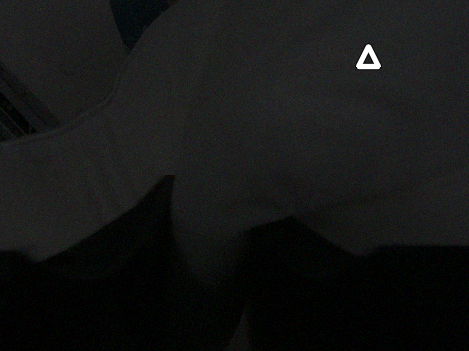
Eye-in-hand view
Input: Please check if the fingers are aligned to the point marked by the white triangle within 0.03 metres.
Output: No
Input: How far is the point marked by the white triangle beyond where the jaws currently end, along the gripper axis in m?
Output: 0.013 metres
